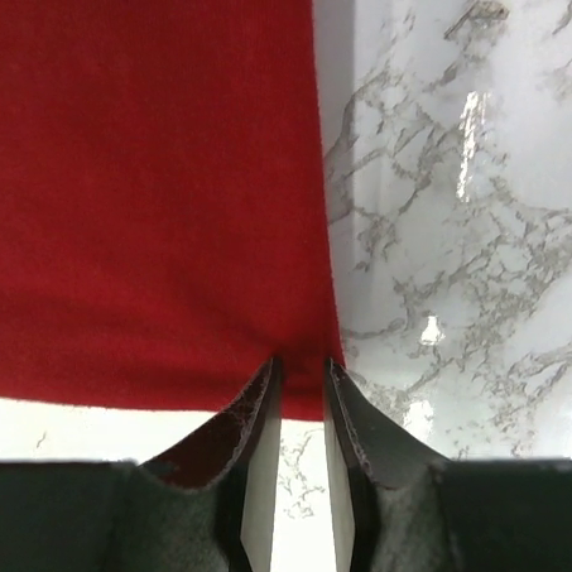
Query: How far are the tips of the gripper jaws from the red cloth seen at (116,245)? Round it.
Result: ~7 cm
